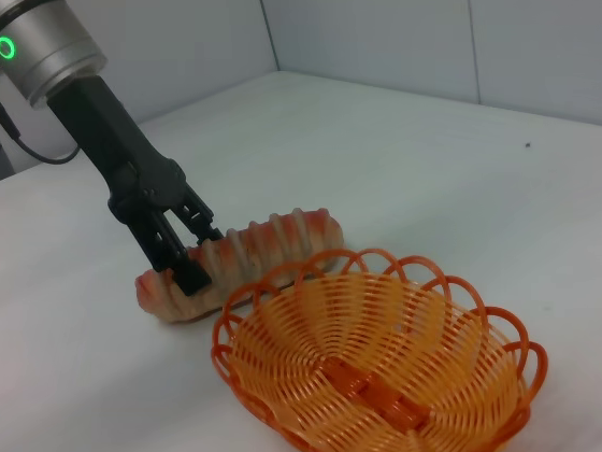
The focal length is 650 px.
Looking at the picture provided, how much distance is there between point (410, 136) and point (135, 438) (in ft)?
1.308

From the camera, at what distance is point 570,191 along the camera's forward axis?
1.536ft

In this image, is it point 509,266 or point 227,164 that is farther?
point 227,164

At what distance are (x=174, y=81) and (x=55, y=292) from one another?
0.471 meters

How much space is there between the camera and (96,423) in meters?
0.372

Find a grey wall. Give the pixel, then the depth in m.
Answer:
(405, 28), 0.714 m

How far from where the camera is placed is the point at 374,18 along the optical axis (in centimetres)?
75.2

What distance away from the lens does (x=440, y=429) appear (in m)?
0.296

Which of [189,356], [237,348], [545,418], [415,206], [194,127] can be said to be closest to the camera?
[545,418]

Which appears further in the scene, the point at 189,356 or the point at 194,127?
the point at 194,127

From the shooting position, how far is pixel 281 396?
0.330m

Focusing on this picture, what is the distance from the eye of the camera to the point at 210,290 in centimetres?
42.3

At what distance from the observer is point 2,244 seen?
65.0 cm

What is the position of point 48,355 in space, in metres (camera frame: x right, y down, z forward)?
(-0.172, 0.088, 0.447)

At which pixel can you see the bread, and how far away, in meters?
[271, 243], 0.427 meters

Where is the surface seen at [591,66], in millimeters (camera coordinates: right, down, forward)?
(238, -131, 539)

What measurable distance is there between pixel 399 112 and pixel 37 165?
48.9 cm

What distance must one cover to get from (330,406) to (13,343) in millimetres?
266

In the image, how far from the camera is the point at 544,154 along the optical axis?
0.529 meters
